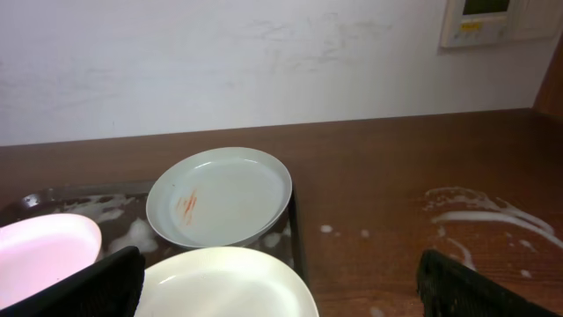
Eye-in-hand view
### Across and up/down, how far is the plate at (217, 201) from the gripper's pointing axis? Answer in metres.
0.084 metres to the left; 0.142 metres down

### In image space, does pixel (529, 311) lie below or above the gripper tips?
below

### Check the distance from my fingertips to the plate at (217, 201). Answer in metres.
0.303 metres

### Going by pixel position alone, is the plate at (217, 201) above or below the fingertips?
above

